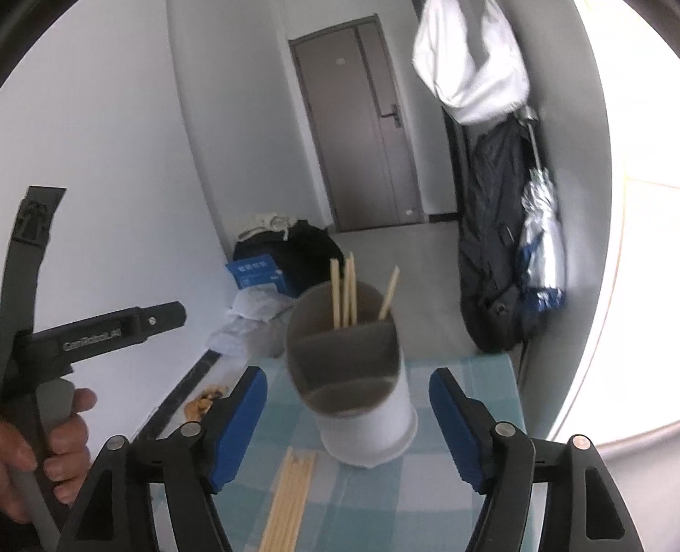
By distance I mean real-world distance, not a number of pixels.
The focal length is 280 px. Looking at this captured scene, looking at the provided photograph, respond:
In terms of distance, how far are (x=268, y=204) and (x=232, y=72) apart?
1008mm

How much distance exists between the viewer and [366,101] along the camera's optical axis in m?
2.12

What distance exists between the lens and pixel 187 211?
3.867ft

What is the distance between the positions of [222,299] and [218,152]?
82.3cm

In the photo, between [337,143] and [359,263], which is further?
[337,143]

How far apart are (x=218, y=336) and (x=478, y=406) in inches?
51.76

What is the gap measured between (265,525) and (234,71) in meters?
2.18

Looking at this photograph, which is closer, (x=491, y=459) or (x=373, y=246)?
(x=491, y=459)

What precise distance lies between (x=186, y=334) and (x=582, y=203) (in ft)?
4.49

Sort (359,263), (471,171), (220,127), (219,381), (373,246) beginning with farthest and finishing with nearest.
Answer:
(373,246) → (359,263) → (220,127) → (219,381) → (471,171)

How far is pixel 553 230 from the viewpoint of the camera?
34.3cm

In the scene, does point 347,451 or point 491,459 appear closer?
point 491,459

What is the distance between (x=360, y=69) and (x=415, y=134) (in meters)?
0.77

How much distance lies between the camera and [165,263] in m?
1.05

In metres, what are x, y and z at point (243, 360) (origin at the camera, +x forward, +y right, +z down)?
(1.200, -0.440, 0.379)

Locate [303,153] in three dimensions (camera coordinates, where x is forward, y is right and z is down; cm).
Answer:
(237.8, -33.3, -110.9)

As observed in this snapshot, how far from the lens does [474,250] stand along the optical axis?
0.46 m

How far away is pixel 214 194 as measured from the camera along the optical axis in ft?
4.53

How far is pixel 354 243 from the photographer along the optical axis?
7.696 ft

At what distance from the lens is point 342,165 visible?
247.7cm

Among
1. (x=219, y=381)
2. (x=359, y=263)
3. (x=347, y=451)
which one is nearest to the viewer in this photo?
(x=347, y=451)

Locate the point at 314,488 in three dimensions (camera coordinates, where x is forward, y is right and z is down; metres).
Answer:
(0.247, -0.031, 0.232)

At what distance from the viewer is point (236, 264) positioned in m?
1.39
